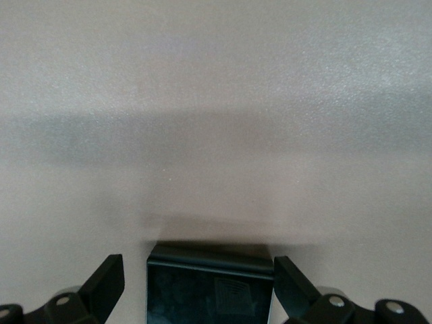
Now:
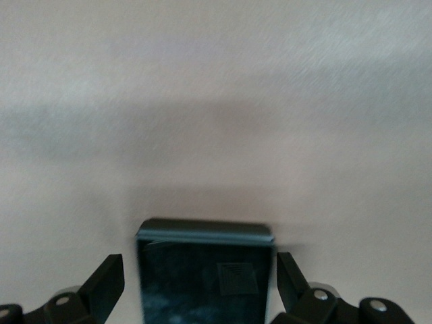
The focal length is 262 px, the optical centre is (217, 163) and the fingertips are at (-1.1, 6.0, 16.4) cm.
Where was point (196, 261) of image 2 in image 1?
[201, 288]
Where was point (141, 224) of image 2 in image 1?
[152, 245]
